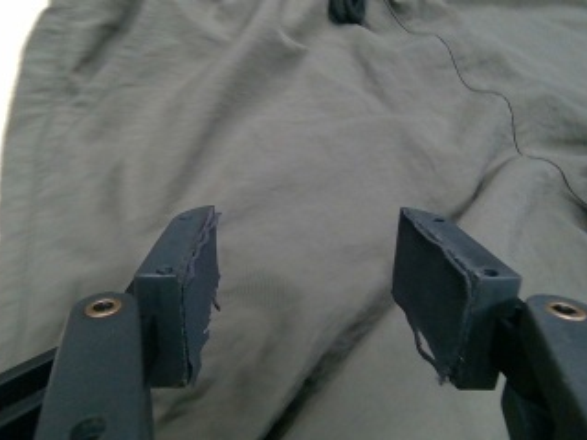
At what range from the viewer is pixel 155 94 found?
206mm

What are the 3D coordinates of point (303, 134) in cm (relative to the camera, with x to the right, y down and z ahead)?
(0.5, -4.6, 21.5)

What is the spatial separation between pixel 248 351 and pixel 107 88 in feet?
0.494

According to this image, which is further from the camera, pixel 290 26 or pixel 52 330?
pixel 290 26

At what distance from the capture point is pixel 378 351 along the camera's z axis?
0.516 ft

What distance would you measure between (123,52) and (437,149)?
0.183 metres

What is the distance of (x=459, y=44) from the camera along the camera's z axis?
0.956ft

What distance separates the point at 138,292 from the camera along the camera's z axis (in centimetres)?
7.3

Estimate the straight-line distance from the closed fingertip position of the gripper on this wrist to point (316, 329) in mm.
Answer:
56

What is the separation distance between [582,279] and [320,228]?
13.8cm

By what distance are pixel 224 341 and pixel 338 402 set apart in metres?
0.046

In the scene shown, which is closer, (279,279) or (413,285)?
(413,285)

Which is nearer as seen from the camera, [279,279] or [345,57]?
[279,279]

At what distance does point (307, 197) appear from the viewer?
193mm

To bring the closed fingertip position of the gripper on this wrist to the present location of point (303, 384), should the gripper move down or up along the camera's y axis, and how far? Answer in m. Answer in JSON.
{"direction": "down", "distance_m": 0.052}

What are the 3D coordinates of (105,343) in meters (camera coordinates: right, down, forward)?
(-0.029, 0.019, 0.060)

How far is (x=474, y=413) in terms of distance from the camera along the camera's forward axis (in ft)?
0.493

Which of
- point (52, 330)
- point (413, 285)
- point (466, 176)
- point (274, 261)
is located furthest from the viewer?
point (466, 176)

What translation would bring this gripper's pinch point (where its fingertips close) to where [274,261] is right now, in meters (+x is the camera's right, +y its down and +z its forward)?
(-0.012, 0.010, 0.057)

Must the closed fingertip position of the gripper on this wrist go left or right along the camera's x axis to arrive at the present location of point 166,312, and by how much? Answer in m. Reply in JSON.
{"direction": "left", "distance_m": 0.028}

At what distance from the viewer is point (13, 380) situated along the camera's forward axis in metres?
0.063

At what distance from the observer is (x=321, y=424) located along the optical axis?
0.440ft

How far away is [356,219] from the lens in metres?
0.192

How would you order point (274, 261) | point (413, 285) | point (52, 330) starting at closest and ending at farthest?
1. point (413, 285)
2. point (52, 330)
3. point (274, 261)

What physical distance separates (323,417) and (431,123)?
17.9cm

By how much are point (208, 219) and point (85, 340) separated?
0.045 metres

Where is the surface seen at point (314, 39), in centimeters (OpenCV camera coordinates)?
(1.4, -12.0, 26.5)
